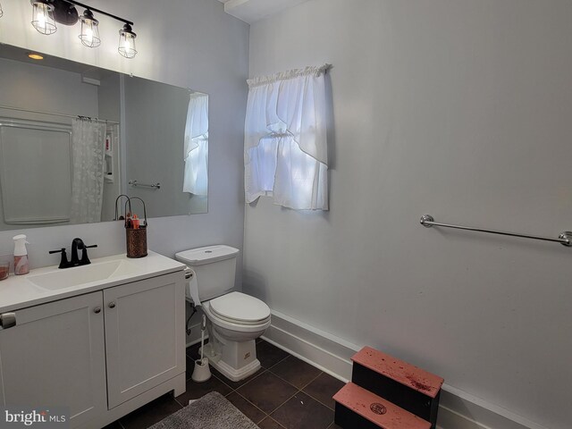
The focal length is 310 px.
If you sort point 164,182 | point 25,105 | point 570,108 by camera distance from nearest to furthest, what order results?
point 570,108 → point 25,105 → point 164,182

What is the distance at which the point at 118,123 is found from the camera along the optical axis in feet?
5.98

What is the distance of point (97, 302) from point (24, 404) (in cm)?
45

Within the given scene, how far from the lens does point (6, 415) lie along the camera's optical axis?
3.96 feet

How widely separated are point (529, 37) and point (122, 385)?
248 centimetres

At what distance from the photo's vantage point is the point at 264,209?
8.17 feet

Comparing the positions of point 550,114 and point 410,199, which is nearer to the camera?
point 550,114

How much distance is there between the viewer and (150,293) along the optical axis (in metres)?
1.60

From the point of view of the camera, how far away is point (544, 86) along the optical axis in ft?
4.28

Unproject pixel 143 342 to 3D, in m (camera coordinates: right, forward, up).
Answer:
(-0.74, 1.60, -0.66)

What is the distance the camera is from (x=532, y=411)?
141cm

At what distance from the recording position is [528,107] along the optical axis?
1.35 m

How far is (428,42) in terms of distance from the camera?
1.60 metres

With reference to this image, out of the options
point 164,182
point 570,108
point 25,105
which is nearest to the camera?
point 570,108

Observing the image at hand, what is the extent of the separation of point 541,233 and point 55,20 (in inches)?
98.0

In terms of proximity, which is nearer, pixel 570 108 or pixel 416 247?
pixel 570 108

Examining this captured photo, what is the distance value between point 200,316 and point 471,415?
6.04ft

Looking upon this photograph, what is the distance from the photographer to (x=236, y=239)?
2.61 m

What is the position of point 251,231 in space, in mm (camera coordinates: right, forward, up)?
(-291, 2605, -148)

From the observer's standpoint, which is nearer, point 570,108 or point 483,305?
point 570,108

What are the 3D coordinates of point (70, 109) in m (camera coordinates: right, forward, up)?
(-1.13, 1.62, 0.55)

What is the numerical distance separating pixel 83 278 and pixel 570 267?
2285mm

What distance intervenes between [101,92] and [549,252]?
2.36 meters
